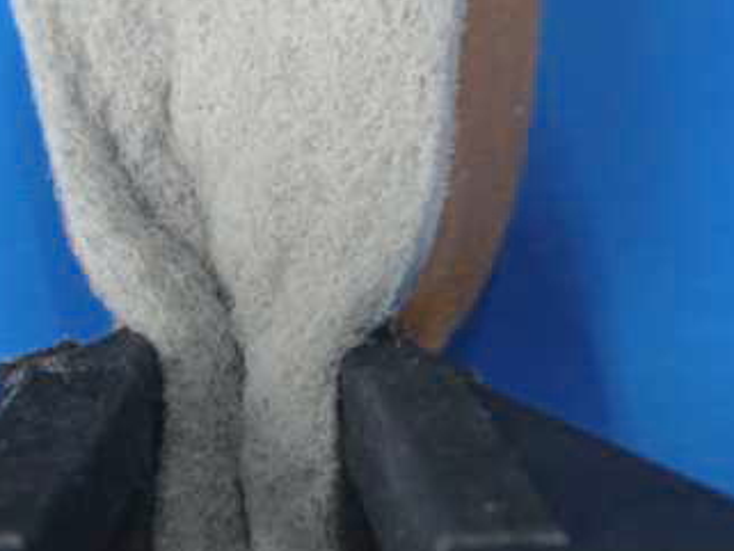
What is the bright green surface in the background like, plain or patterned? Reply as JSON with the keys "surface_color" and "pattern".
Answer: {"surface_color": "blue, not green", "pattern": "plain"}
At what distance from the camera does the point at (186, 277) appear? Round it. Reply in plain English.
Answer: The point at (186, 277) sits 16 cm from the camera.
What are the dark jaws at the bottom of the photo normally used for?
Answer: Gripping and holding objects
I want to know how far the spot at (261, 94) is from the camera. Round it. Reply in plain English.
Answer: Looking through the camera, the spot at (261, 94) is about 15 cm away.
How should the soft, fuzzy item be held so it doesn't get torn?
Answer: Gently, without yanking it
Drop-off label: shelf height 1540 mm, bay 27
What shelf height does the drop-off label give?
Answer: 1540 mm
